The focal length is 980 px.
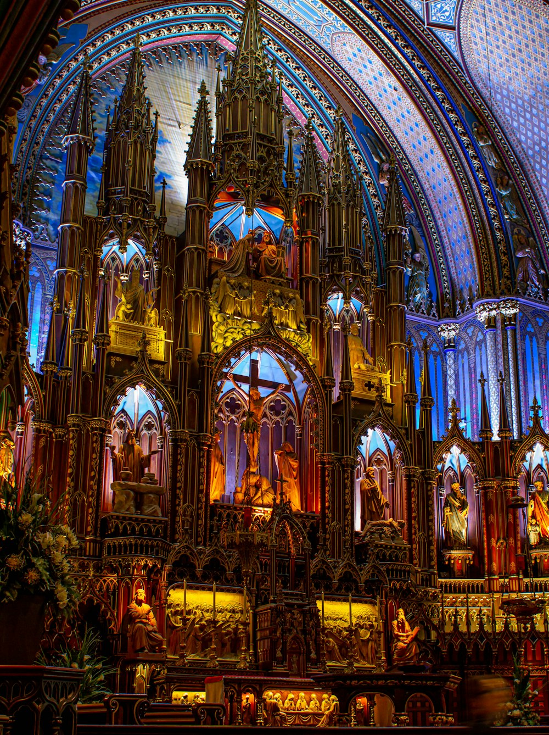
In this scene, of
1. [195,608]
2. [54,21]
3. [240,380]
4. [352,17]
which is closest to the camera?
[54,21]

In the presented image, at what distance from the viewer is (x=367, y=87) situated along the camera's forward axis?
36562 millimetres

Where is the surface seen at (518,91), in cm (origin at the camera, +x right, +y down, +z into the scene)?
(868, -982, 3494)

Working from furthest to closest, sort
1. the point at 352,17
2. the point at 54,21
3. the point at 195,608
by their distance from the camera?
1. the point at 352,17
2. the point at 195,608
3. the point at 54,21

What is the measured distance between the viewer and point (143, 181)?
96.3 feet

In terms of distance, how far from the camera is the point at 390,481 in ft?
95.8

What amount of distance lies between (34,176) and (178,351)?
27.5 ft

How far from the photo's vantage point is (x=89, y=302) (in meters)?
26.8

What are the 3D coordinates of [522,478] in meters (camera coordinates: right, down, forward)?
(7.56, 3.37, 29.94)

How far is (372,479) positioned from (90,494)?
28.2ft

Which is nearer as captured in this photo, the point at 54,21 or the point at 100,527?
the point at 54,21

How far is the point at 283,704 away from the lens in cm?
2161

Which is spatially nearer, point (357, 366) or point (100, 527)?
point (100, 527)

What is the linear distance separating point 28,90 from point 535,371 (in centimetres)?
1881

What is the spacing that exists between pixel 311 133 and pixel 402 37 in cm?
484

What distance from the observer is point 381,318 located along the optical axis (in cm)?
3164

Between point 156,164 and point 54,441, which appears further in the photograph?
point 156,164

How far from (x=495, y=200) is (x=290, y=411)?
12.0 meters

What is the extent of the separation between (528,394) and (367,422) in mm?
7396

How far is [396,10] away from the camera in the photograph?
34.5 m

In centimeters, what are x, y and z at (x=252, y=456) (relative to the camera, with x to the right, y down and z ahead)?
(-62, 250, 2752)

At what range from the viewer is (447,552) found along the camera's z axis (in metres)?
29.0

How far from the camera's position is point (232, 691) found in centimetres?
1938
